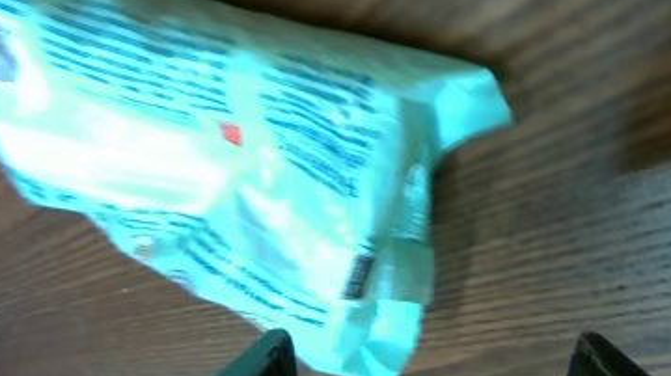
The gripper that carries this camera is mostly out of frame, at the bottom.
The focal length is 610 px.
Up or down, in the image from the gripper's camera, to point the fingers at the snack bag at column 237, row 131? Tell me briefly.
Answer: Up in the wrist-cam view.
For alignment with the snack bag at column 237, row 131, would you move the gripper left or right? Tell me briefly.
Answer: Left for the snack bag at column 237, row 131.
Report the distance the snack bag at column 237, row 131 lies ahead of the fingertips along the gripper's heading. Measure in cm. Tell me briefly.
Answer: 3.0 centimetres ahead.
